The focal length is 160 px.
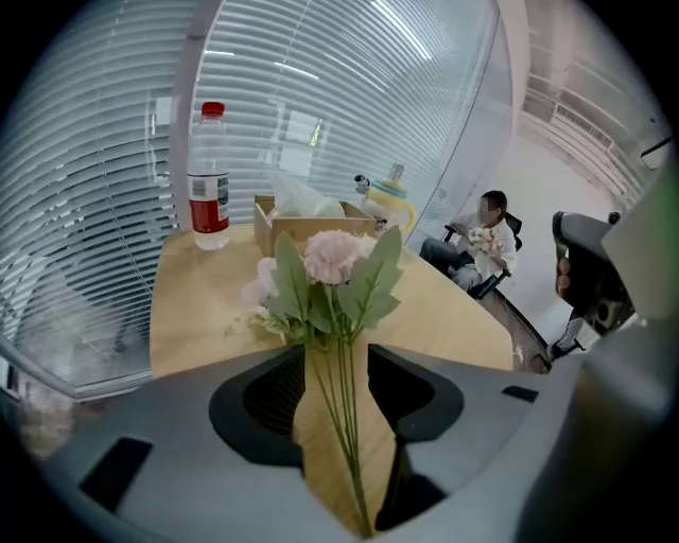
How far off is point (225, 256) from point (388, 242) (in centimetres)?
26.0

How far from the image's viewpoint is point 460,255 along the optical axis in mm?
1098

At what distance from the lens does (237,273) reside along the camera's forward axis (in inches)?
8.49

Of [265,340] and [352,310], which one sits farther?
[265,340]

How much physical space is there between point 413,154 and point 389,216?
0.38 meters

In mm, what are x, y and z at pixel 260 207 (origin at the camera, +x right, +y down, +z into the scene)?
(-151, -120, 277)

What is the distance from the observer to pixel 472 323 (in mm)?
276

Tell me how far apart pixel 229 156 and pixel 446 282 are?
1.924ft

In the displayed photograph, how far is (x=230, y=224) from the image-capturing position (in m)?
0.32

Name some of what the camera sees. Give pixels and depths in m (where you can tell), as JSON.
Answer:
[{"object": "flowers", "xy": [334, 260], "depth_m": 0.108}, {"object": "seated person", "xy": [483, 228]}]

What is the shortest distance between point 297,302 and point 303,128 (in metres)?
0.38

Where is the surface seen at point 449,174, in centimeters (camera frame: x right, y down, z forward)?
(66.8, -58.0, 77.1)

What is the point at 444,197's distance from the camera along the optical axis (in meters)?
0.93

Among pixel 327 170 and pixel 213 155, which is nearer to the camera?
pixel 213 155

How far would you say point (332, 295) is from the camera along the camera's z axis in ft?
0.38

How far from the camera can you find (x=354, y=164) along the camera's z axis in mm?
416

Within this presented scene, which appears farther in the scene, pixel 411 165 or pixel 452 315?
pixel 411 165

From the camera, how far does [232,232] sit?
293 mm
